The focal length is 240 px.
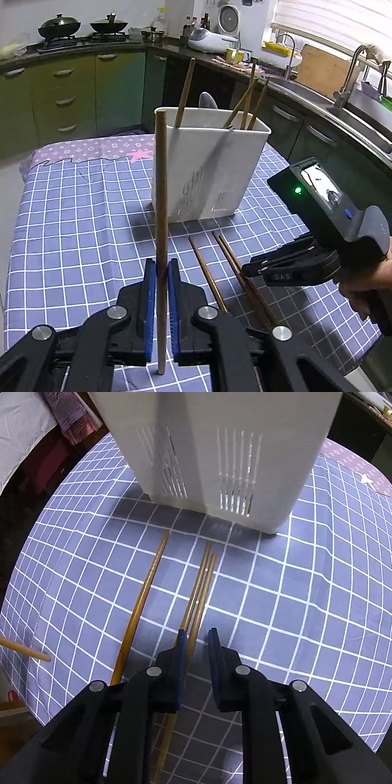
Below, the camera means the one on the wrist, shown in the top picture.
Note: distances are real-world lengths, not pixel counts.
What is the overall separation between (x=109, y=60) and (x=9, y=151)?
0.982 metres

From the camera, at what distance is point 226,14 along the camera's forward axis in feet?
4.561

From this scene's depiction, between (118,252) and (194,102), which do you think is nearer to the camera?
(118,252)

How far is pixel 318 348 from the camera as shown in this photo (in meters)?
0.239

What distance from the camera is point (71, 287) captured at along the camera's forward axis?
0.244 meters

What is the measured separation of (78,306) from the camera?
228 millimetres

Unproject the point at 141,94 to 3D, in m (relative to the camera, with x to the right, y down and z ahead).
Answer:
(-0.412, -0.821, 1.757)

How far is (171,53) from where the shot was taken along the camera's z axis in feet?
4.351

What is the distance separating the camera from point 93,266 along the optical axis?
27.2 centimetres

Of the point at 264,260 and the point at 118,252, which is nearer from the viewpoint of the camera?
the point at 264,260

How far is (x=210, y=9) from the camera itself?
1531 mm

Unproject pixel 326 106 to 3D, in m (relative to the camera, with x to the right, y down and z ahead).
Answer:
(0.621, -0.415, 0.940)

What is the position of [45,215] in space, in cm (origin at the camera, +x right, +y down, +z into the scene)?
(-22.9, 2.8, 31.3)

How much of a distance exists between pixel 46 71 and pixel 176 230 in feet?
4.904

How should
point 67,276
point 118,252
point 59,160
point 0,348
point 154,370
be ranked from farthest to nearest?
1. point 0,348
2. point 59,160
3. point 118,252
4. point 67,276
5. point 154,370

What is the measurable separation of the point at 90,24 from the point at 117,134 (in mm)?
983

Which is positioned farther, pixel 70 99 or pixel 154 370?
pixel 70 99

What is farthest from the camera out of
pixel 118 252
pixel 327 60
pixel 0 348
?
pixel 327 60

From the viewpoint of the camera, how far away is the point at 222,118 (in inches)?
12.61

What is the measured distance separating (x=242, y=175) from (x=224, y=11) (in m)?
1.733

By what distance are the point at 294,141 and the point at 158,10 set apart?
1.926 metres

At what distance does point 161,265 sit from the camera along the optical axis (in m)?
0.114

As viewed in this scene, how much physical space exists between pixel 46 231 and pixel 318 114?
93.0 centimetres
